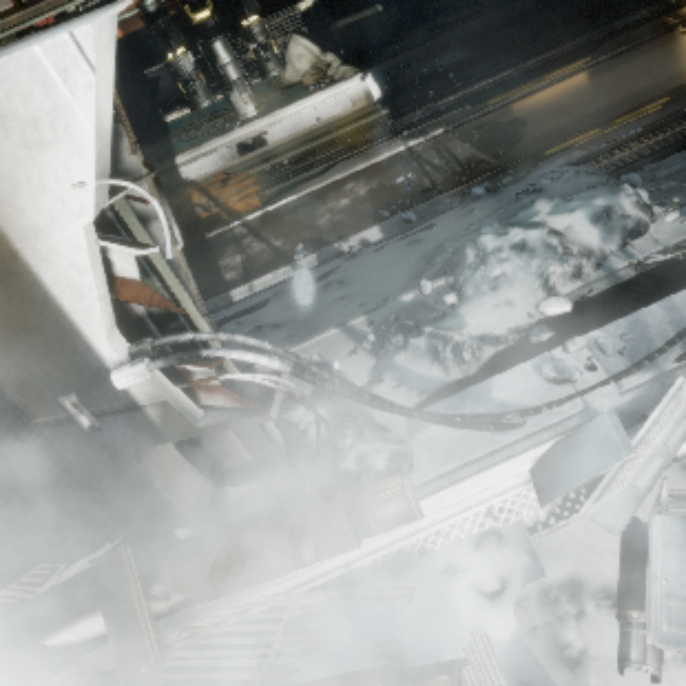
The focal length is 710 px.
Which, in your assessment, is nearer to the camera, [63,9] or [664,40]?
[63,9]

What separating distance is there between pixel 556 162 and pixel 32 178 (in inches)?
204

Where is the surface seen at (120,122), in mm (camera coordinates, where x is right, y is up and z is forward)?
(-1045, 1059, 3361)

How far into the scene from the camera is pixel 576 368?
397 centimetres

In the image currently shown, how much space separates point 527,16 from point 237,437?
772cm

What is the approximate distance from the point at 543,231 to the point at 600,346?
1.01m

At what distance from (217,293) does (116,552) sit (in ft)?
12.2

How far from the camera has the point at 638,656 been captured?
115 inches

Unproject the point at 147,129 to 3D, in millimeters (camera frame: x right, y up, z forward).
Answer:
(-3094, 3460, 11293)

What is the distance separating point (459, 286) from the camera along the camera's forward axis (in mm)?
4982

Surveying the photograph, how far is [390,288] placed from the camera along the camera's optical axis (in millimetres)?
5985

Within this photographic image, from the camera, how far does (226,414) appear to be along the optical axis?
3526 millimetres

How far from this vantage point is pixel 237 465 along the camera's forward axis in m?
4.47

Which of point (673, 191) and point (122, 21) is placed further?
point (122, 21)

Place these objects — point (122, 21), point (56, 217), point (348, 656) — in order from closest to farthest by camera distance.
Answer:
point (56, 217) → point (348, 656) → point (122, 21)

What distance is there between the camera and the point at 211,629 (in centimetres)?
387

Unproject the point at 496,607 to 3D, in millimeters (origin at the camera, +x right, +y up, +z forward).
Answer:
(752, -1246, 3505)

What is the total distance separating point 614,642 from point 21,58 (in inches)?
130

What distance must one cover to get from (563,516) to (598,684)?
81 centimetres

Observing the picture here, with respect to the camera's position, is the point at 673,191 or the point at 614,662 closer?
the point at 614,662

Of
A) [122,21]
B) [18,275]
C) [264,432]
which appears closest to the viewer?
[18,275]

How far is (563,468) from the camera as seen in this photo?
3.59 metres

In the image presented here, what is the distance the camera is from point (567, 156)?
6.61m
